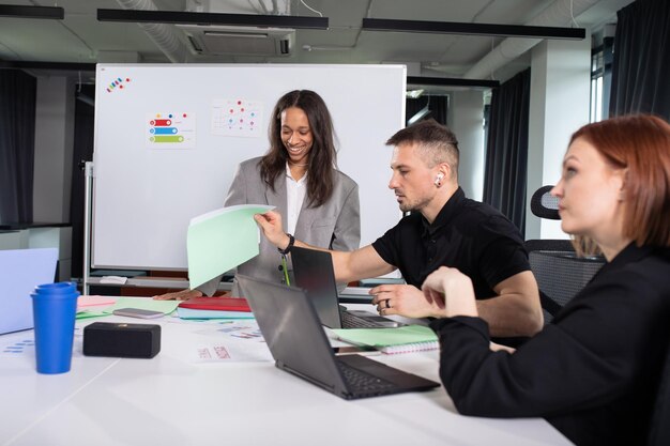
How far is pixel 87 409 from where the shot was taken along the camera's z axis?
0.94 meters

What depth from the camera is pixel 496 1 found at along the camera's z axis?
5324 mm

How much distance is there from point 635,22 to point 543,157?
1.54 m

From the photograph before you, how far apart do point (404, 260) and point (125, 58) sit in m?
6.16

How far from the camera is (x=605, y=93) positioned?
223 inches

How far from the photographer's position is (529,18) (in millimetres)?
5762

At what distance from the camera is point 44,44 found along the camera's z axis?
6.80 m

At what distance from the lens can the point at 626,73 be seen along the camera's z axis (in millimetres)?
4938

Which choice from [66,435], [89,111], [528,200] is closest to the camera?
[66,435]

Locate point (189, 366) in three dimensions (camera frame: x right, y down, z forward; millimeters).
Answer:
(-299, 296, 1222)

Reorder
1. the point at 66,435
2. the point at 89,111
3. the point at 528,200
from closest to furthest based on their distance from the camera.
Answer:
the point at 66,435
the point at 528,200
the point at 89,111

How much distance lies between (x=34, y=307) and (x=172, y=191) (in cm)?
228

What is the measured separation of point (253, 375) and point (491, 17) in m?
5.40

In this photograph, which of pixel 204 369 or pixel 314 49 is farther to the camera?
pixel 314 49

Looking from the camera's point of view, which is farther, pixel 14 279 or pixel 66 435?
pixel 14 279

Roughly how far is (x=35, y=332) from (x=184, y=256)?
222 cm

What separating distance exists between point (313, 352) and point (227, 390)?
0.56 ft

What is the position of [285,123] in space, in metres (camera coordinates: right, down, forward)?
(-0.20, -0.41, 2.43)

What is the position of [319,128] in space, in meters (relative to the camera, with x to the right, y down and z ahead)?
(-0.06, -0.39, 2.44)

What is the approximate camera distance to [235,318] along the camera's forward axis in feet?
5.81

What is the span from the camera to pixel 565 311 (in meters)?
0.95

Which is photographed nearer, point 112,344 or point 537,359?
point 537,359

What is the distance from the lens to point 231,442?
823mm
